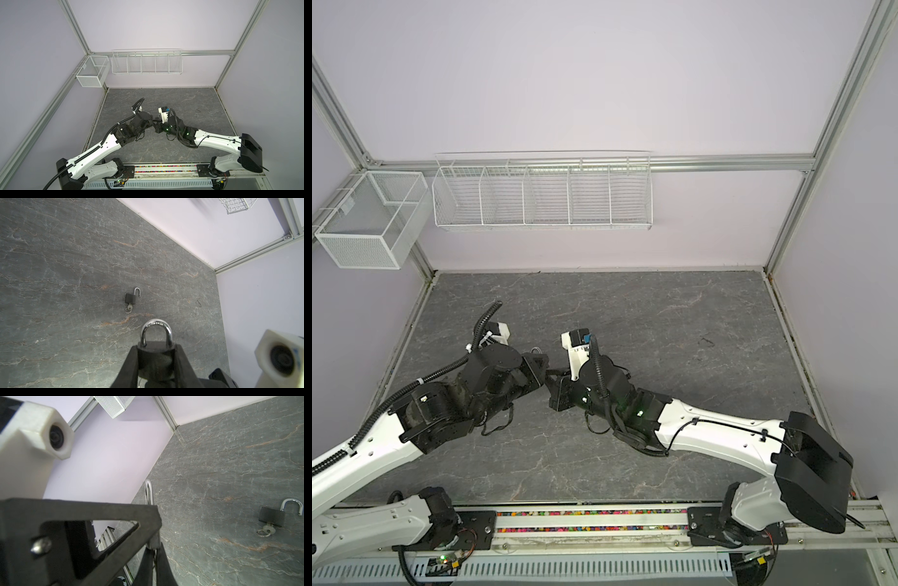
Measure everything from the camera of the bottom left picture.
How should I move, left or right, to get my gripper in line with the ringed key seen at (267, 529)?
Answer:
Right, I think.
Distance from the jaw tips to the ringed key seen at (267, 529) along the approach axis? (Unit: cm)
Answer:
Still 8.8 cm.
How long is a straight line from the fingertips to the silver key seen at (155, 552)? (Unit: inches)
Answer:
Around 0.6 in to the silver key seen at (155, 552).
